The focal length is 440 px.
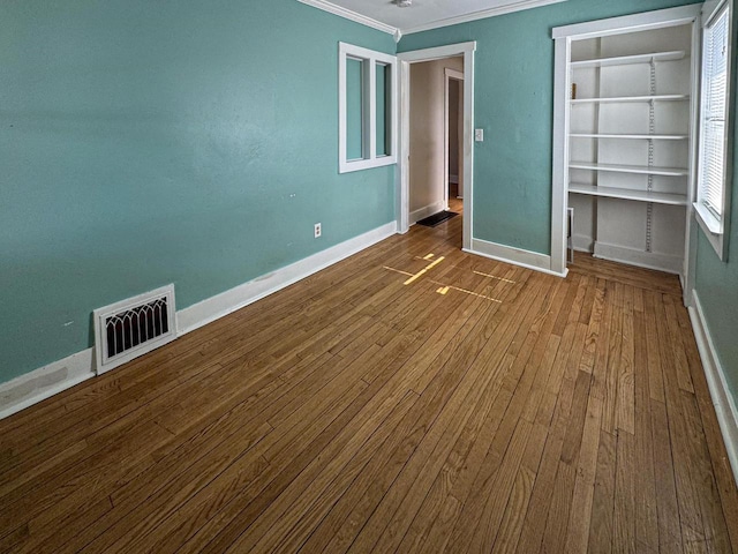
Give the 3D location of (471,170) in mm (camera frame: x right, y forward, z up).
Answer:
(1059, 4609, 1107)

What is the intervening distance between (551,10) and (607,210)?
6.22 feet

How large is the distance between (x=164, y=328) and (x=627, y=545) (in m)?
2.67

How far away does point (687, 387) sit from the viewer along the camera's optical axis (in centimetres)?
232

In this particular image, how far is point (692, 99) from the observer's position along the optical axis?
3.22 m

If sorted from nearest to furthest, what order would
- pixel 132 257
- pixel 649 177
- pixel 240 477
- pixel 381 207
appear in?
pixel 240 477, pixel 132 257, pixel 649 177, pixel 381 207

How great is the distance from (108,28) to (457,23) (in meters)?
3.27

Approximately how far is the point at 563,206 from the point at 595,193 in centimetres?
37

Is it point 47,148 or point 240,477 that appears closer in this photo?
point 240,477

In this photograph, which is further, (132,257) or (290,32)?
(290,32)

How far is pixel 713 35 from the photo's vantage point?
286 centimetres

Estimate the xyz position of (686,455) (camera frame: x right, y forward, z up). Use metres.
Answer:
(1.32, 1.85, -0.74)

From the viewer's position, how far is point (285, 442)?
6.52 feet

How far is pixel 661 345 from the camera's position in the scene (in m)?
2.77

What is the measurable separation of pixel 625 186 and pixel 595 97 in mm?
897

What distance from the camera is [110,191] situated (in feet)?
8.26

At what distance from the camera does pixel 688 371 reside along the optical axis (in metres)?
2.47

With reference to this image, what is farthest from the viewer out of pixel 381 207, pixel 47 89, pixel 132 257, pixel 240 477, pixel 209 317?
pixel 381 207

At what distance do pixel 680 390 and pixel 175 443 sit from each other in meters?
2.50

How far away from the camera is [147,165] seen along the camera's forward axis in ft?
8.82

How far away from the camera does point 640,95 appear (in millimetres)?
3959

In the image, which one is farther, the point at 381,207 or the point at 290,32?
the point at 381,207

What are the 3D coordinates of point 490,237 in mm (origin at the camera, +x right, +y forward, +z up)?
(1271, 4641, 416)
